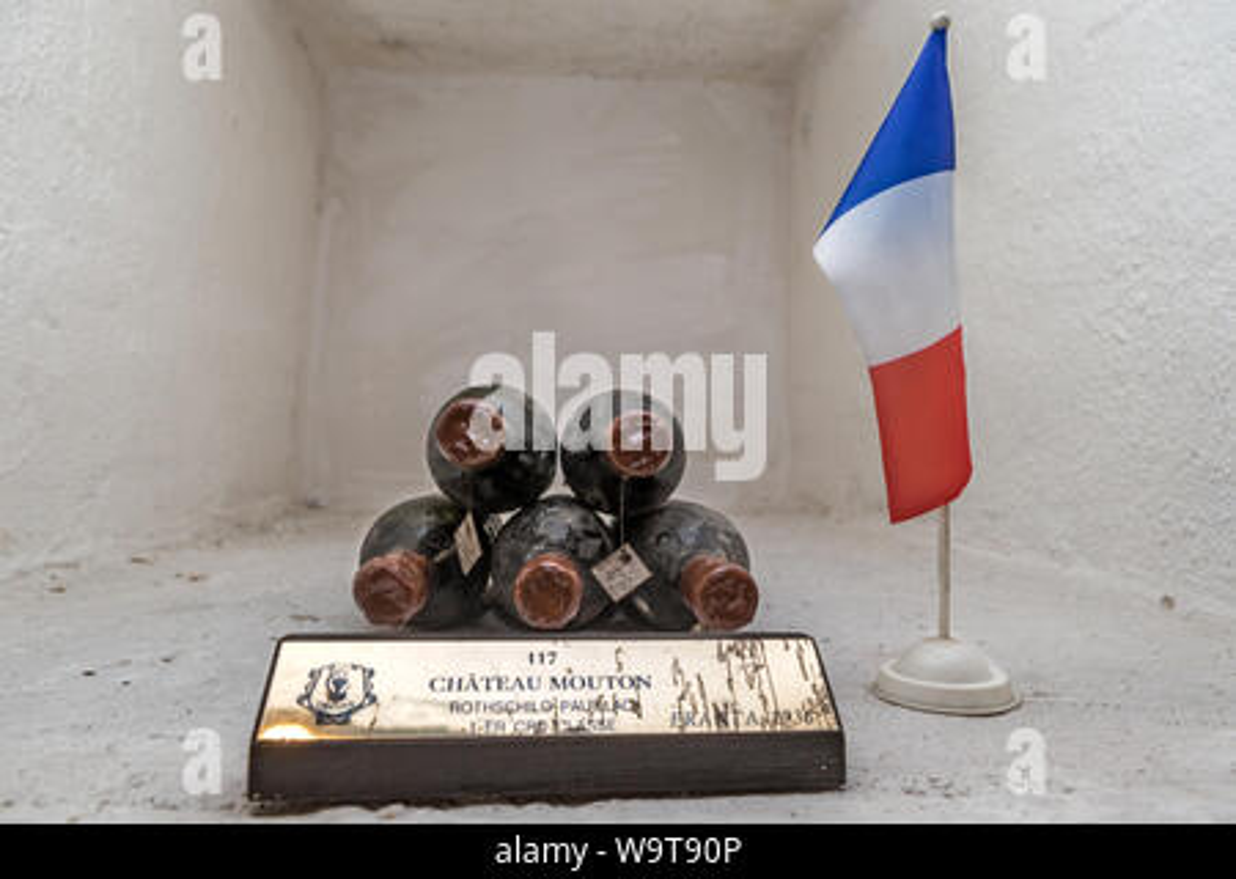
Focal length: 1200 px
The distance between the lens and the brass nameplate near (542,718) is 52 centimetres.
The longest side of the brass nameplate near (542,718) is approximately 25 centimetres.
In the real world, the longest dimension of the french flag near (910,289) is about 25 centimetres.
